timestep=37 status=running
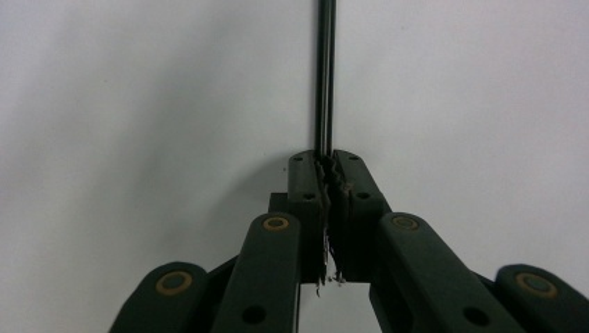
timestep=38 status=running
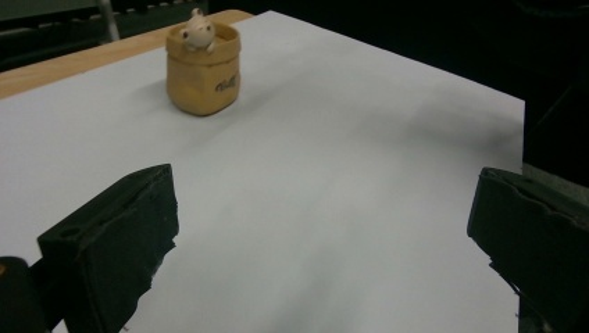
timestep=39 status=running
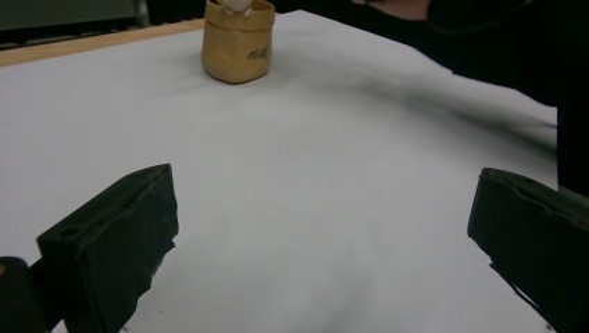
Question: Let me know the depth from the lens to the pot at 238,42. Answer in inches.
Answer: 13

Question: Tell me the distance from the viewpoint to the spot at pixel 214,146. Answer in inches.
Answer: 10

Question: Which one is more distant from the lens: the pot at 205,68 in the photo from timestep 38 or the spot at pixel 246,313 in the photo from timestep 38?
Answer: pot at 205,68 in the photo from timestep 38

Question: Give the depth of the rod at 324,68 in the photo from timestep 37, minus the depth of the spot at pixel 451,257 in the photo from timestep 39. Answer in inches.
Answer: -4

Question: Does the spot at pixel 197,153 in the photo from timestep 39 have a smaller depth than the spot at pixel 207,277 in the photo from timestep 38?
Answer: nope

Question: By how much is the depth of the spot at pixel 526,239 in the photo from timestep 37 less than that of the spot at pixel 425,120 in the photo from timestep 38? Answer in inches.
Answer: 11

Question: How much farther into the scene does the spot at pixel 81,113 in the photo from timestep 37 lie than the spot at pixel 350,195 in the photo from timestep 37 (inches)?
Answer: 1

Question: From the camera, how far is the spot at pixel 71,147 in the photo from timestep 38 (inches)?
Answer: 11

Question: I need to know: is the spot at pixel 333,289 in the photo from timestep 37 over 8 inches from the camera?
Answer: nope

